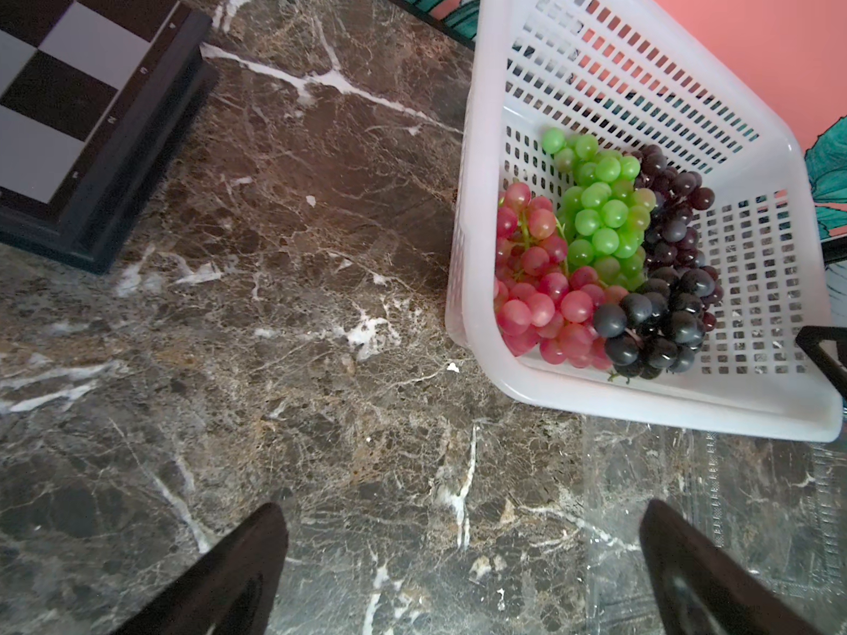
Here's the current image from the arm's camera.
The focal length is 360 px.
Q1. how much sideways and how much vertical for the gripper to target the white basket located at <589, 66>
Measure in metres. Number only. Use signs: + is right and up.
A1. (+0.103, +0.123)

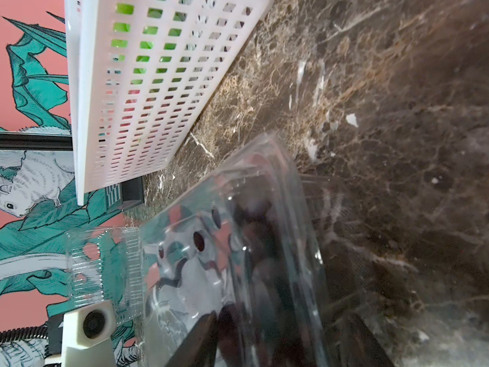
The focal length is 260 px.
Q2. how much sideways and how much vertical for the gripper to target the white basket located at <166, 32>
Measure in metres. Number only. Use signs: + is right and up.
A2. (-0.064, +0.092)

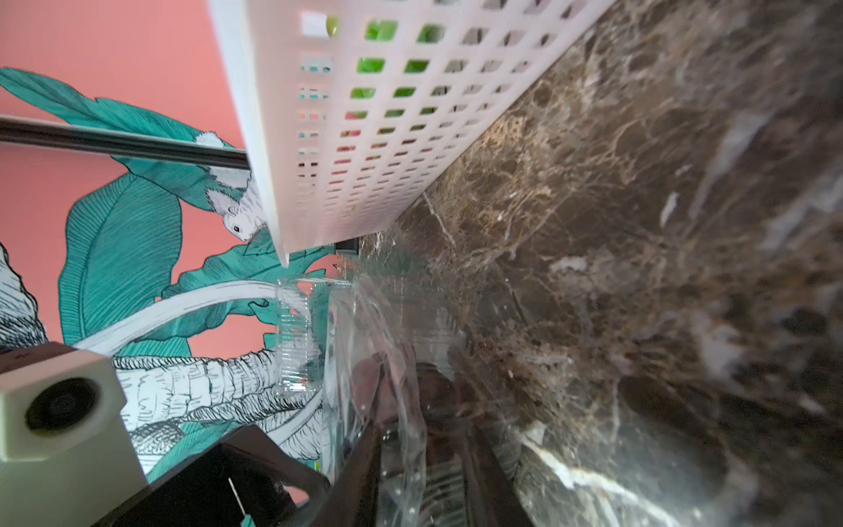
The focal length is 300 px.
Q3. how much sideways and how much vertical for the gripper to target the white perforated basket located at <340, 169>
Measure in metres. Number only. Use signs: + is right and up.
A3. (-0.036, +0.066)

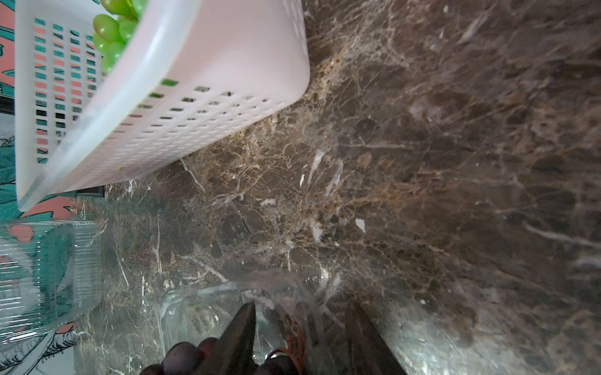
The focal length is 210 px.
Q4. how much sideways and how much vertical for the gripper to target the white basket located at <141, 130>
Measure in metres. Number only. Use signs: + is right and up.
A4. (-0.085, +0.065)

